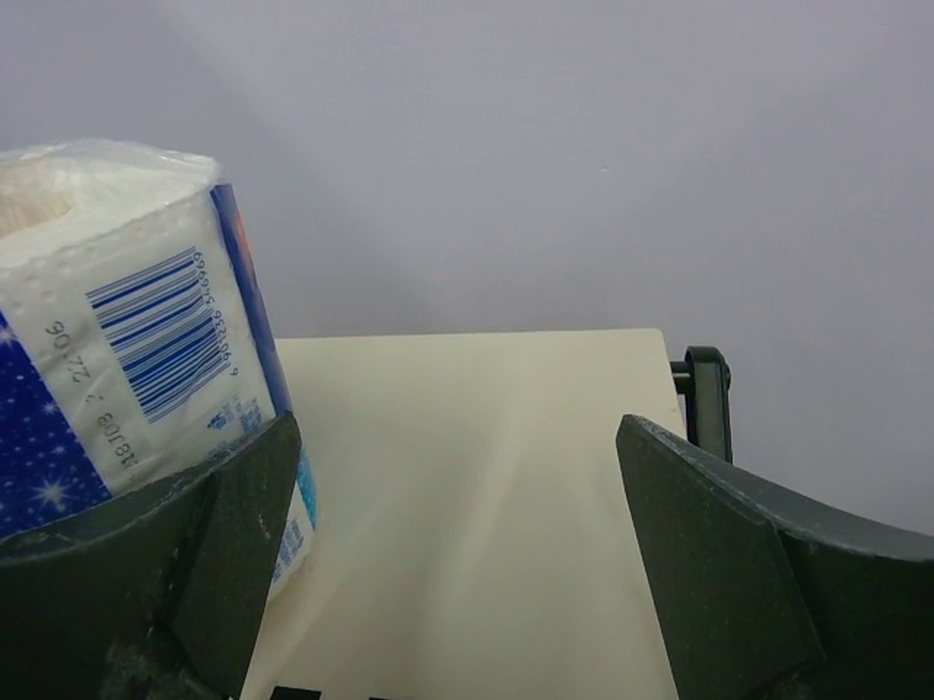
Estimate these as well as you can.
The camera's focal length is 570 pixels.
Looking at this photo, what's the depth of the roll in mm? Answer: 107 mm
How far should the hand move laterally to line up with the roll in mm? Answer: left: 59 mm
